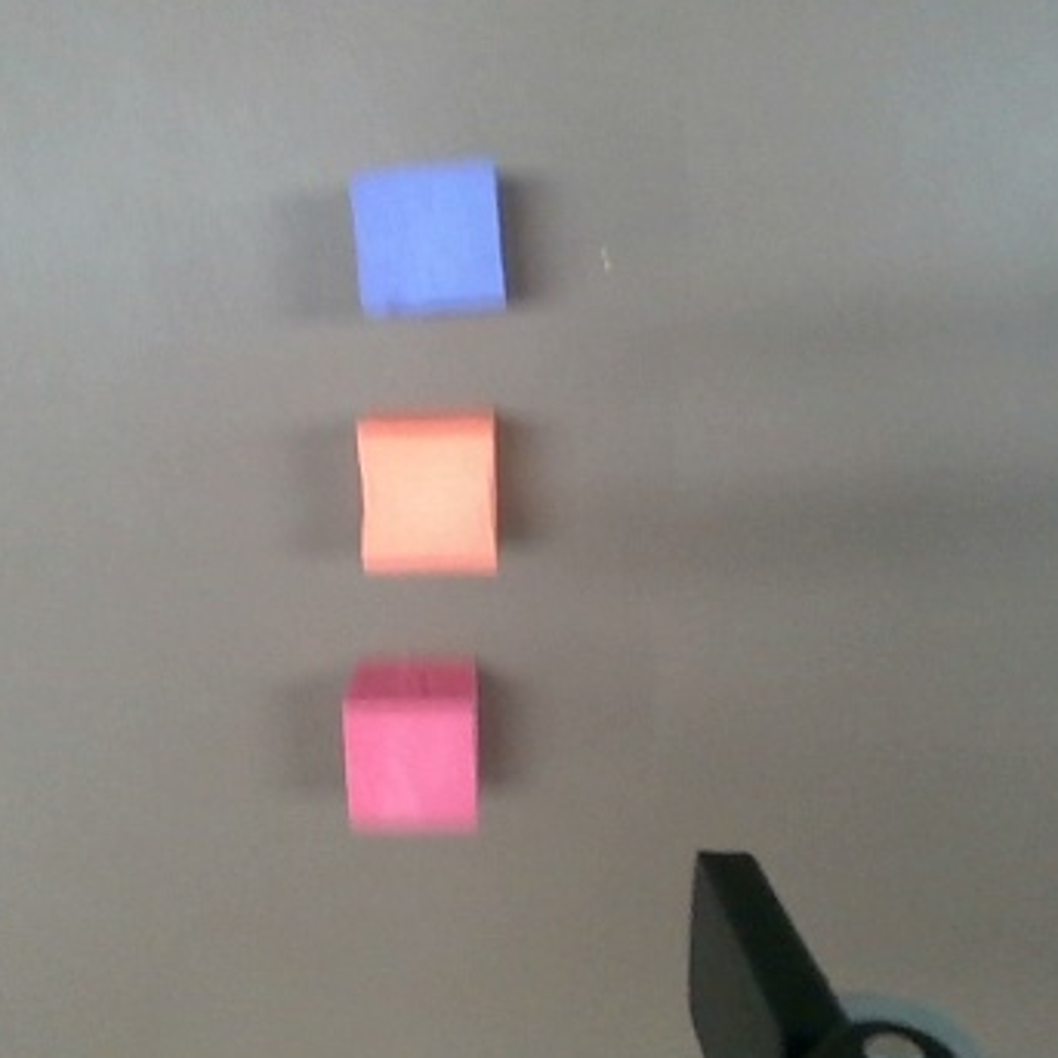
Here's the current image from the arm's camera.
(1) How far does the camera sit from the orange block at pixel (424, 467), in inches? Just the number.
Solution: 20.5
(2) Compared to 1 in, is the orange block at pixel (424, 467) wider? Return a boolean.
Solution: true
